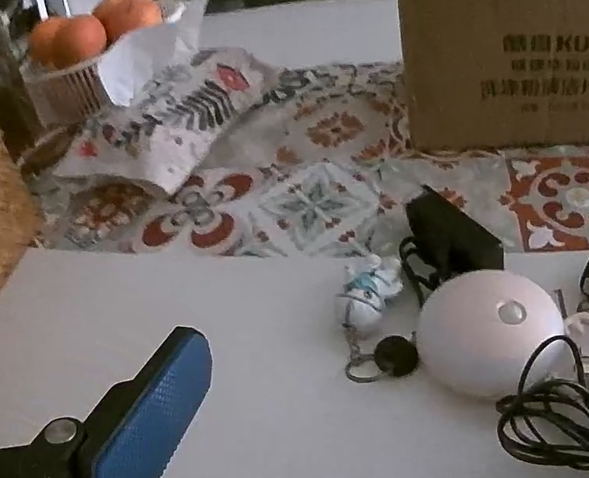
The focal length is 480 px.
- Need depth of the point at (x=350, y=264) from the camera. Use centimetres. A rough figure will do. Don't use digits.
- twenty-nine centimetres
- At what distance from the camera does the point at (x=363, y=209) appear, in centimetres? A rough figure will do. Don't use digits.
- thirty-two centimetres
- So how far is the point at (x=363, y=209) from the point at (x=575, y=297), in centimetres? A rough figure will do. Don't use digits.
- fifteen centimetres
- Of the point at (x=575, y=297) and the point at (x=304, y=121), which one is farther from the camera?
- the point at (x=304, y=121)
- Guess how far the point at (x=334, y=235) is from the lens. Use centimetres. A rough figure will do. Don't use digits.
- thirty-one centimetres
